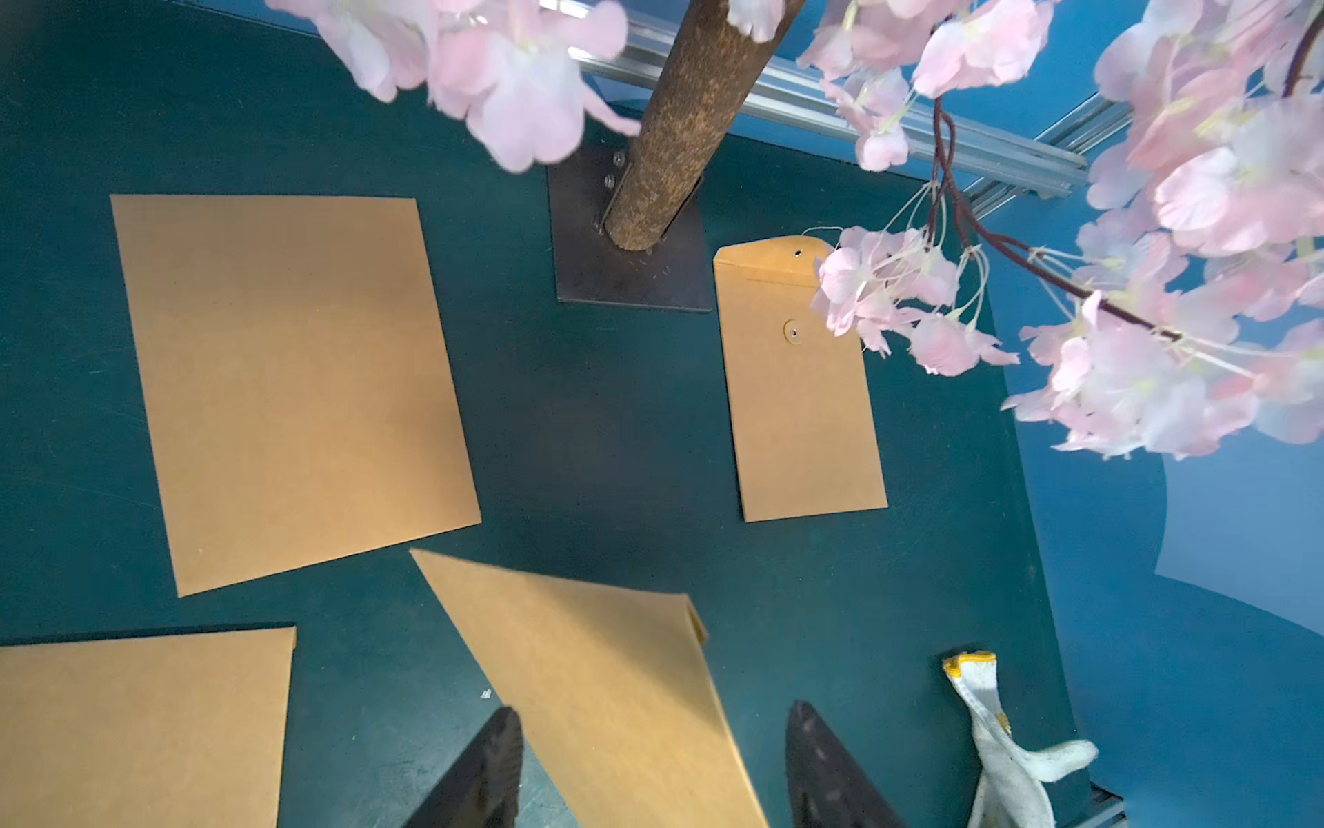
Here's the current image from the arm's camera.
distance camera to the envelope at [797, 389]:
45.3cm
the envelope at [797, 389] maximum length:
25.2cm
